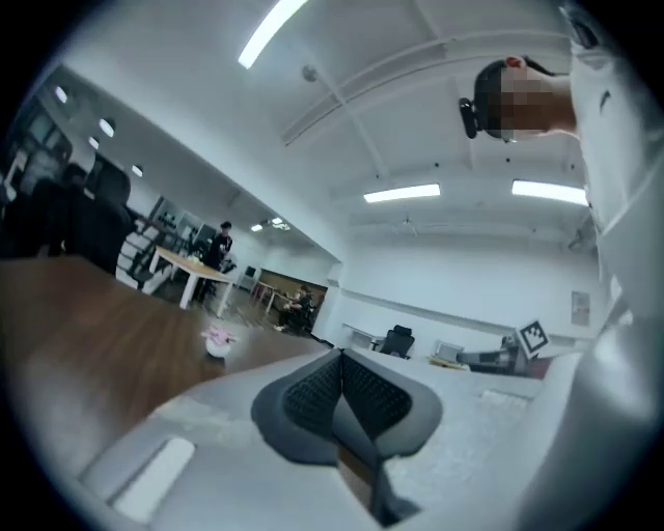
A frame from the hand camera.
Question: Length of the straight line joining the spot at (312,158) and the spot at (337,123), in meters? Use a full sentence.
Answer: From the spot at (312,158) to the spot at (337,123) it is 0.97 metres.

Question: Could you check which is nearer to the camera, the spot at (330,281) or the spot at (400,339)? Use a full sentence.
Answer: Looking at the spot at (330,281) and the spot at (400,339), what sits nearer the lens is the spot at (400,339).

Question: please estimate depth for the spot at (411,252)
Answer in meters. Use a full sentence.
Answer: The spot at (411,252) appears at a camera distance of 3.01 metres.

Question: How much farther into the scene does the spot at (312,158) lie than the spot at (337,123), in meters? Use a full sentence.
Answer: The depth gap between the spot at (337,123) and the farther spot at (312,158) is 0.84 metres.

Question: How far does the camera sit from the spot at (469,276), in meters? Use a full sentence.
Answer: Looking through the camera, the spot at (469,276) is about 2.17 metres away.

